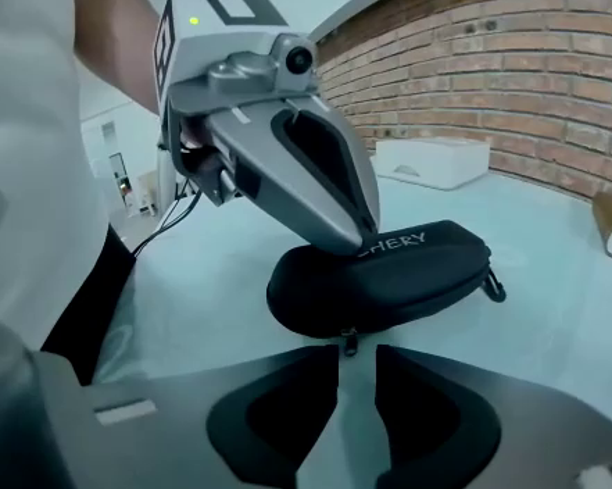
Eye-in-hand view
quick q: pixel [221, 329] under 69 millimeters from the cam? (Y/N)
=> N
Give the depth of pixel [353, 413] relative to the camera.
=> 93 millimeters
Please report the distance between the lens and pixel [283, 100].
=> 124 millimeters
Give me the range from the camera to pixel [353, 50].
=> 798 millimeters
